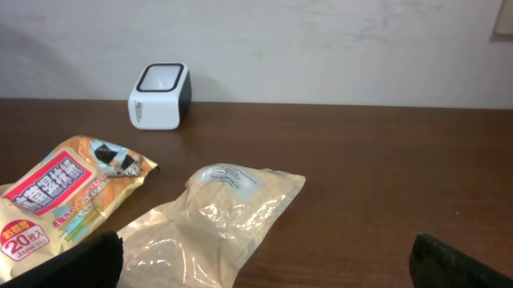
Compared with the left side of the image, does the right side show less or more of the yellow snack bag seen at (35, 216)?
less
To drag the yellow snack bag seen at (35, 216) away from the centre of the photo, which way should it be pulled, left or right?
left
